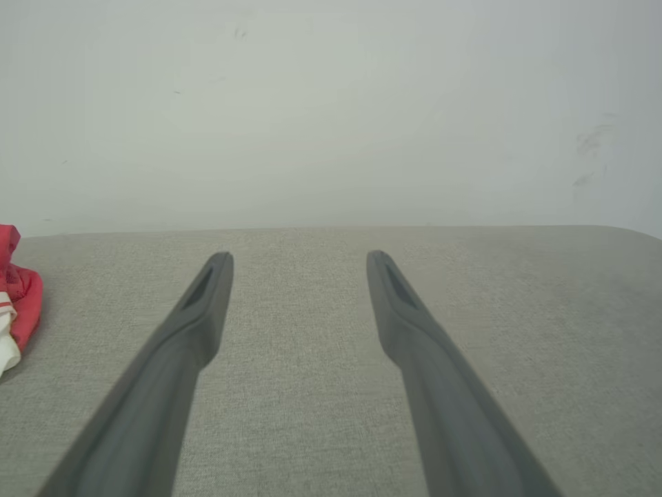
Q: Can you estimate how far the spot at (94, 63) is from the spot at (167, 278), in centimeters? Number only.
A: 40.7
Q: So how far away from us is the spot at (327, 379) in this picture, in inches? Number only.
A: 9.9
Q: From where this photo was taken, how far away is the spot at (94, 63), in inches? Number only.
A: 19.3
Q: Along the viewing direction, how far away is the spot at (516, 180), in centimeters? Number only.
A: 74.6
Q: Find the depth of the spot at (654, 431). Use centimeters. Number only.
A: 24.0
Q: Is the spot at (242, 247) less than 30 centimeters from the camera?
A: no
